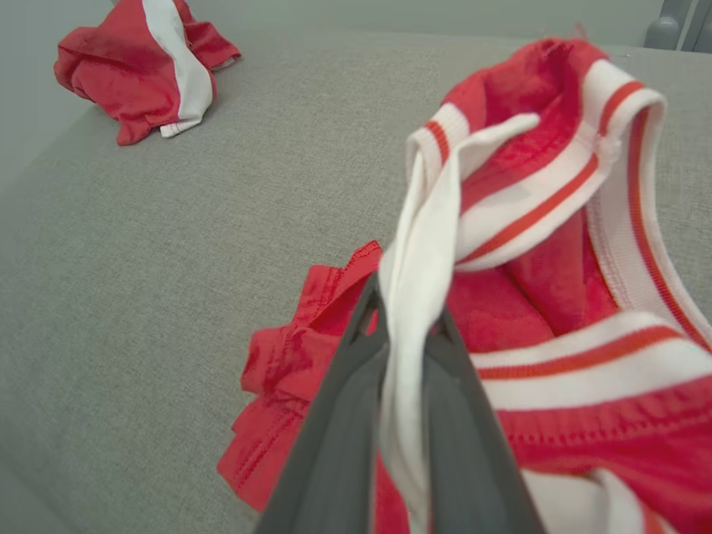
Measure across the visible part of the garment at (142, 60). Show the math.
Physical size ~ 13.1 cm
Edge pixels: (103, 20), (201, 120)
Apparent size = sqrt((201 - 103)**2 + (120 - 20)**2) = 140 px
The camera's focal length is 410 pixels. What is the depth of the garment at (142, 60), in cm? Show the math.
Distance from the camera = focal length * physical size / apparent size = 410 * 13.1 / 140 = 38.4 cm
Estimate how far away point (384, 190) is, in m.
0.291
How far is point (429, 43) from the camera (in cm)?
40.8
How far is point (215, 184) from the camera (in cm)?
33.7
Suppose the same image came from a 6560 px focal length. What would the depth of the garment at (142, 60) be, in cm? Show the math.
Distance from the camera = focal length * physical size / apparent size = 6560 * 13.1 / 140 = 613.8 cm
